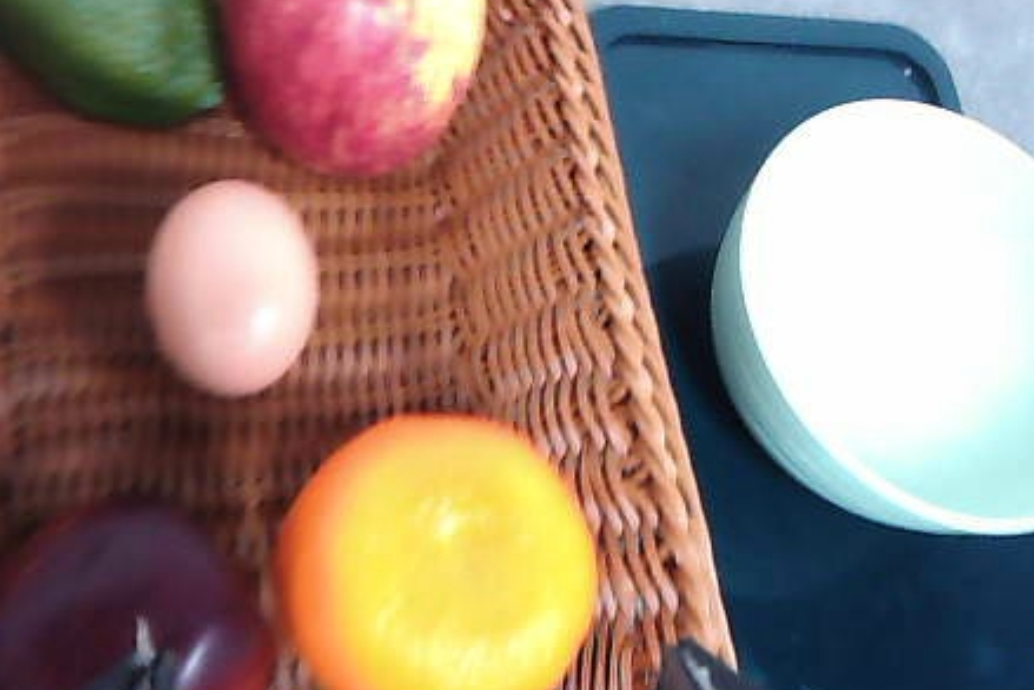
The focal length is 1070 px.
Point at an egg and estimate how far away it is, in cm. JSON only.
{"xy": [232, 269], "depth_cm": 26.8}
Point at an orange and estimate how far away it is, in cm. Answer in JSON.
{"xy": [434, 552], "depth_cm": 23.8}
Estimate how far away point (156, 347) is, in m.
0.298
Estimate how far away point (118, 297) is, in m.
0.299
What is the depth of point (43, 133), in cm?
30.7
